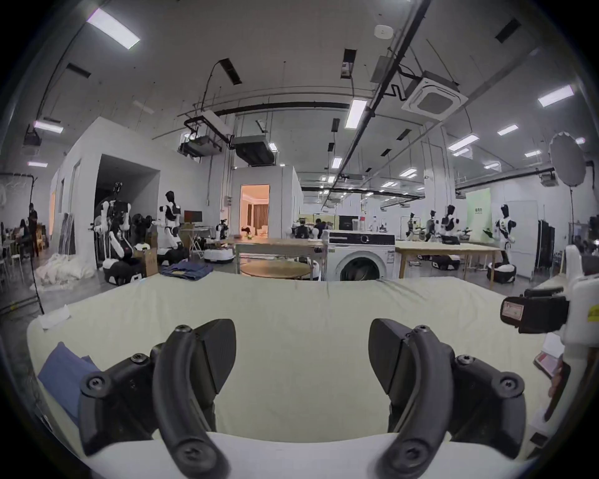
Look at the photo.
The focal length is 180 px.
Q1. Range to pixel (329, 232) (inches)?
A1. 55

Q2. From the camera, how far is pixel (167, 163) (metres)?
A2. 3.85

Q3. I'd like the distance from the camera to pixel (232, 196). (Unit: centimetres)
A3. 636

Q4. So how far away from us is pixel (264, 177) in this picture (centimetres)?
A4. 630

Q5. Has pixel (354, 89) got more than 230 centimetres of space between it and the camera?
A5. yep

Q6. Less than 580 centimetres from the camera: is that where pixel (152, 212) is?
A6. yep

